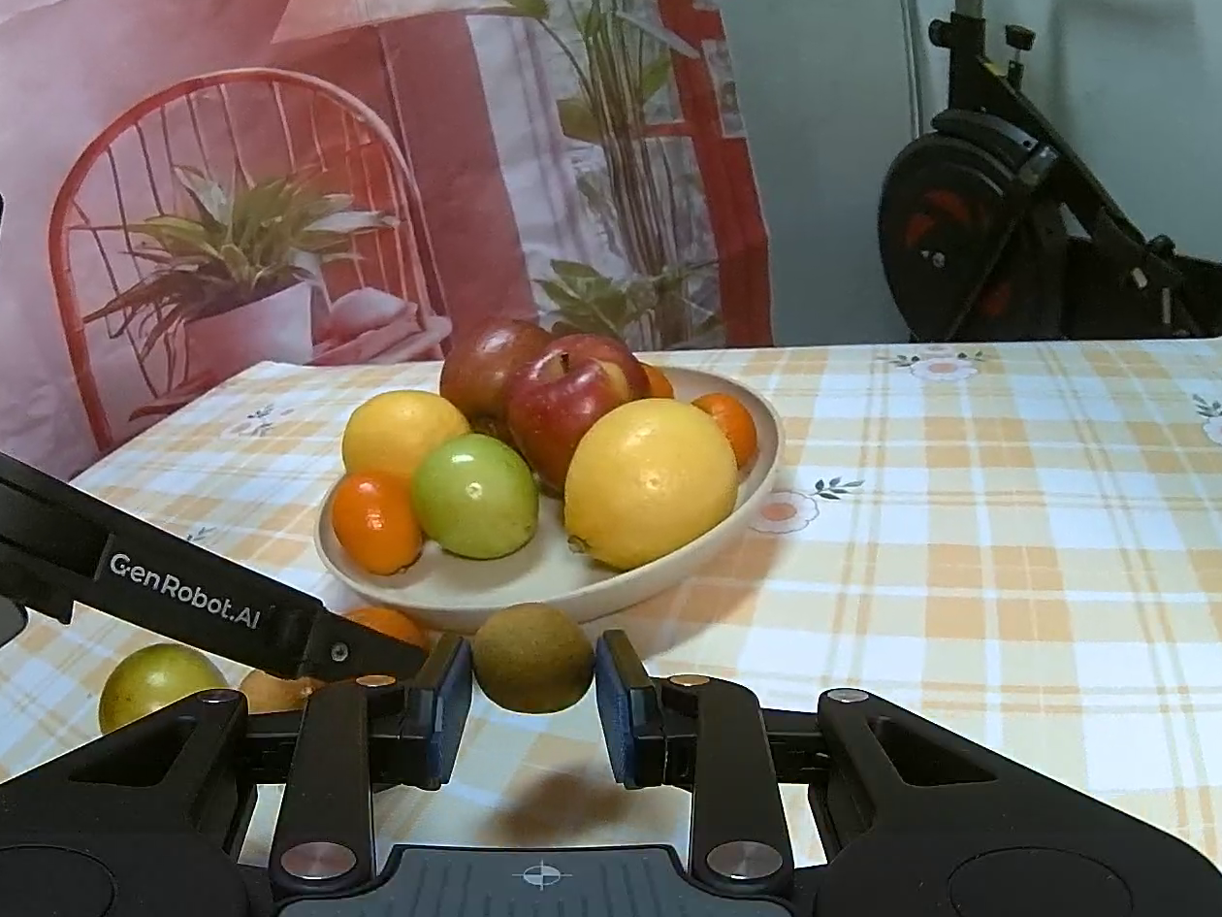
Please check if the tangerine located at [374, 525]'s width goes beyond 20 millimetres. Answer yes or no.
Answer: Yes.
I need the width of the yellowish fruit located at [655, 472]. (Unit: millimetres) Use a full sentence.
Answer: The width of the yellowish fruit located at [655, 472] is 61 millimetres.
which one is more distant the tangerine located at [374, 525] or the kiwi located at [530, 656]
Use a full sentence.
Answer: Between the tangerine located at [374, 525] and the kiwi located at [530, 656], the one lying at greater depth is the tangerine.
